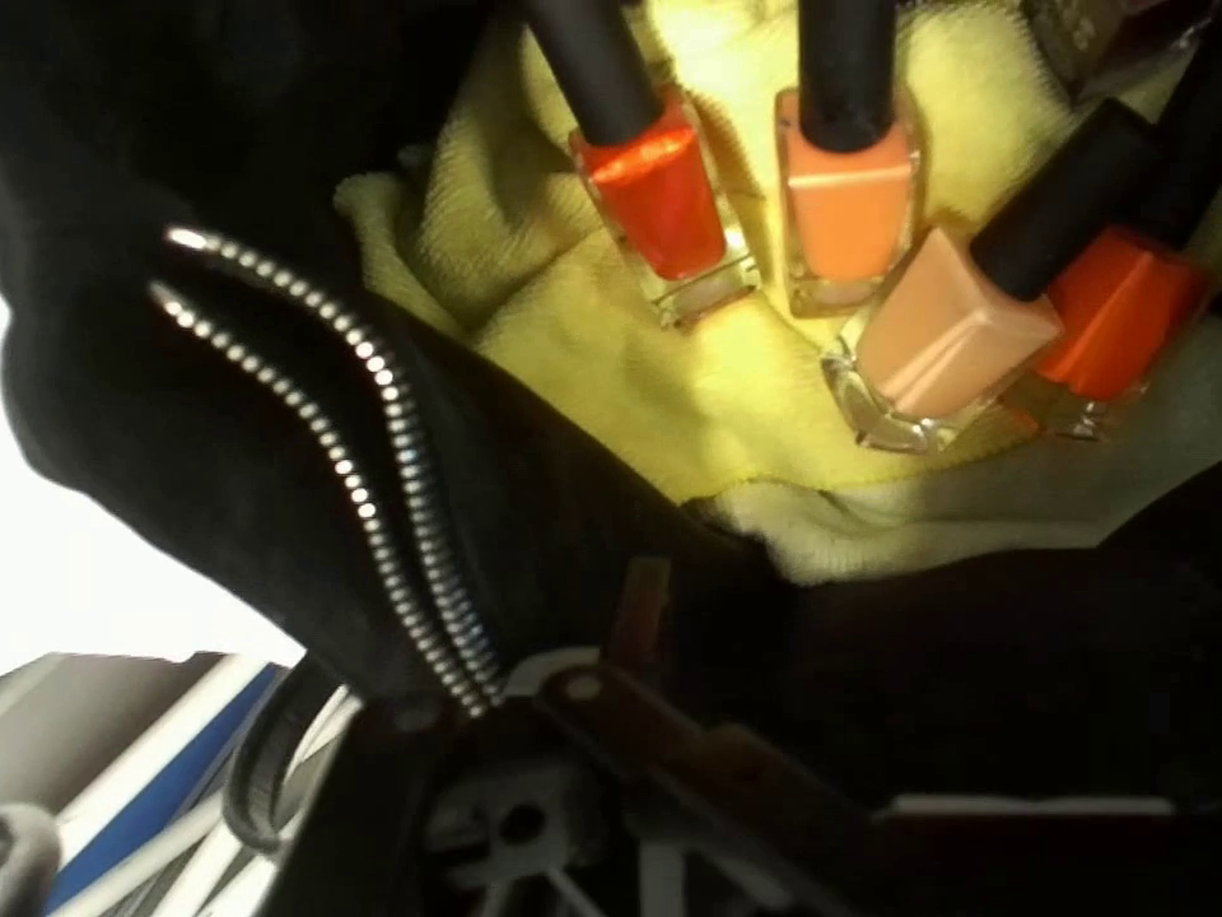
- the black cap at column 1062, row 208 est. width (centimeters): 1.7
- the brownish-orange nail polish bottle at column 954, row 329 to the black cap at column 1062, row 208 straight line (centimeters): 3.0
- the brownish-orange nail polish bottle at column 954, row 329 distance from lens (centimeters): 18.8
